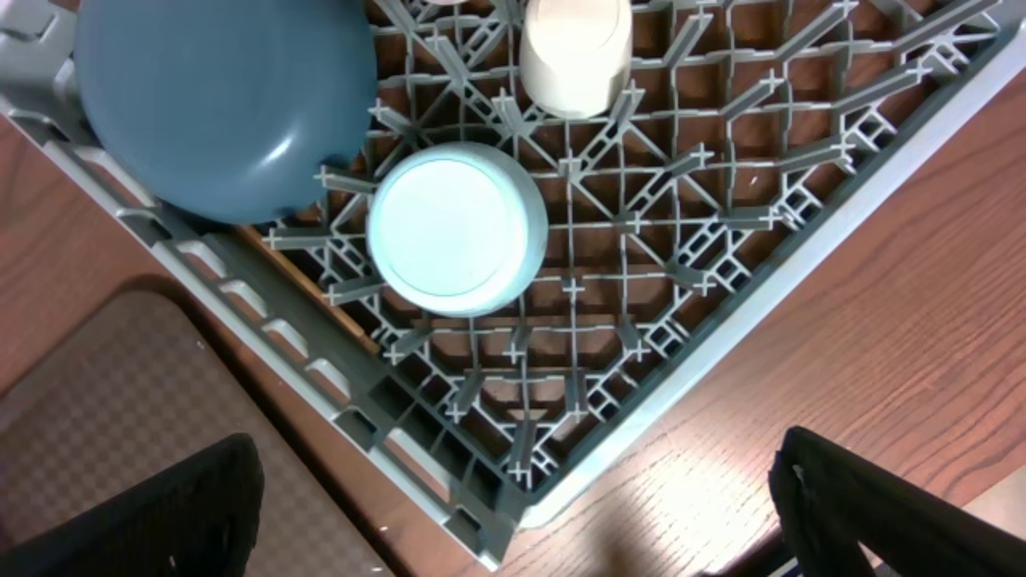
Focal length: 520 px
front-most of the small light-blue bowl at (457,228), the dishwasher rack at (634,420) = small light-blue bowl
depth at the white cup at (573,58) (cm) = 29
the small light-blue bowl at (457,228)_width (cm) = 11
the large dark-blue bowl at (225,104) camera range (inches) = 12
